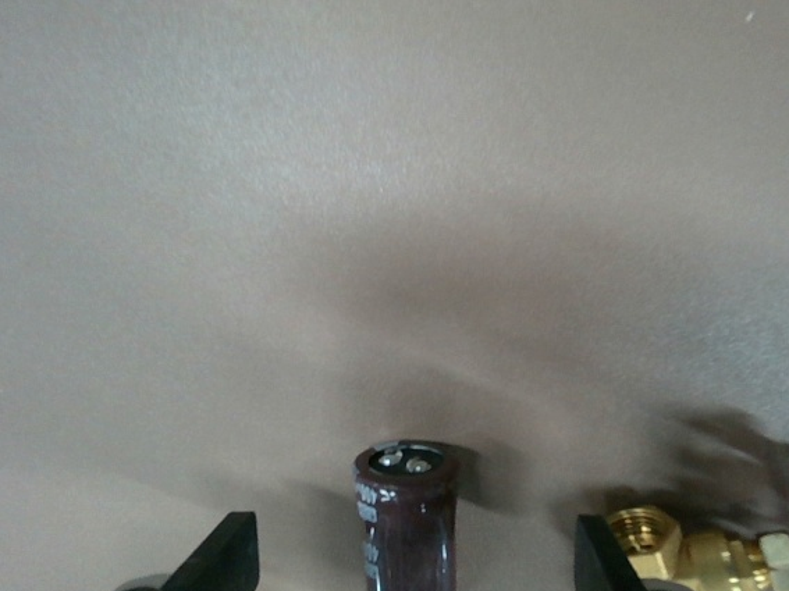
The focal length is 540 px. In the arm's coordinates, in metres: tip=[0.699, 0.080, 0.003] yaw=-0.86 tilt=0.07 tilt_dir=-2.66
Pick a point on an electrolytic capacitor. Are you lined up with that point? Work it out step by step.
Electrolytic capacitor: pixel (402, 551)
Where the gripper would land: (415, 543)
Gap right in the picture: about -0.001 m
Gap up in the picture: about 0.009 m
Picture right, in the arm's axes = (cos(yaw), sin(yaw)) = (cos(-0.86), sin(-0.86)) = (0.652, -0.758)
Picture up, in the arm's axes = (-sin(yaw), cos(yaw)) = (0.758, 0.652)
Move = gap right * picture right + gap up * picture up = -0.001 * (0.652, -0.758) + 0.009 * (0.758, 0.652) = (0.006, 0.007) m
Goal = tip + move = (0.699, 0.080) + (0.006, 0.007) = (0.705, 0.087) m
Length of the move = sqrt(0.006^2 + 0.007^2) = 0.009 m
Lined up (within 0.02 m)? 0.009 < 0.02, so yes
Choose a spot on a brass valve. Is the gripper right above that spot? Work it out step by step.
Brass valve: pixel (695, 556)
Where the gripper would land: (415, 543)
Gap right in the picture: about 0.078 m
Gap up in the picture: about 0.004 m
Picture right, in the arm's axes = (cos(yaw), sin(yaw)) = (cos(-0.86), sin(-0.86)) = (0.652, -0.758)
Picture up, in the arm's axes = (-sin(yaw), cos(yaw)) = (0.758, 0.652)
Move = gap right * picture right + gap up * picture up = 0.078 * (0.652, -0.758) + 0.004 * (0.758, 0.652) = (0.054, -0.057) m
Goal = tip + move = (0.699, 0.080) + (0.054, -0.057) = (0.753, 0.023) m
Length of the move = sqrt(0.054^2 + (-0.057)^2) = 0.079 m
Lined up (within 0.02 m)? 0.079 >= 0.02, so no
